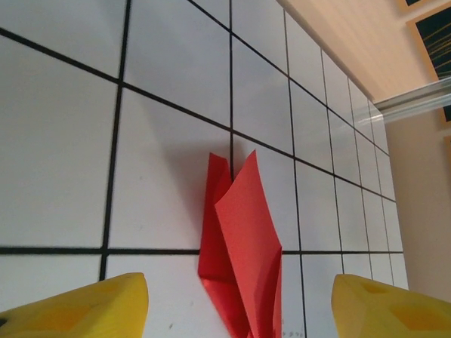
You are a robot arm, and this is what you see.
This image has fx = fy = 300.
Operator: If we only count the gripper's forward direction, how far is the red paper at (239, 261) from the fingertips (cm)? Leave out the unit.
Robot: 8.4
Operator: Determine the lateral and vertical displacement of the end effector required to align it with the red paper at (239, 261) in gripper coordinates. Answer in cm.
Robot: right by 0.2, then down by 6.3
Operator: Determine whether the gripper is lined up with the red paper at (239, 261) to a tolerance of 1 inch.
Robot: No
